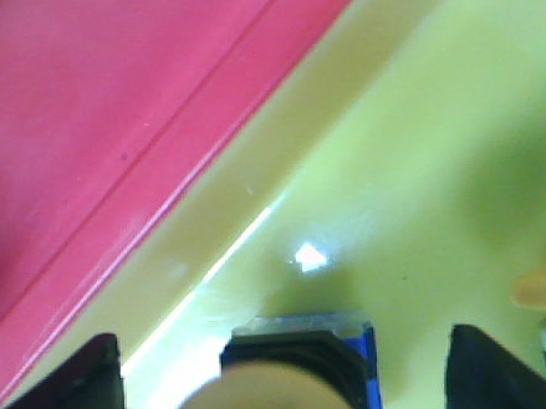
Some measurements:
measured depth of point [183, 16] (cm) = 18
point [210, 295] range from camera (cm) = 18
sensor-to-point [299, 225] distance (cm) = 17
est. distance point [299, 225] to point [36, 72] (cm) = 9
Distance (point [422, 245], point [210, 295]) (cm) = 6
real distance point [448, 199] to point [194, 346] (cm) = 8
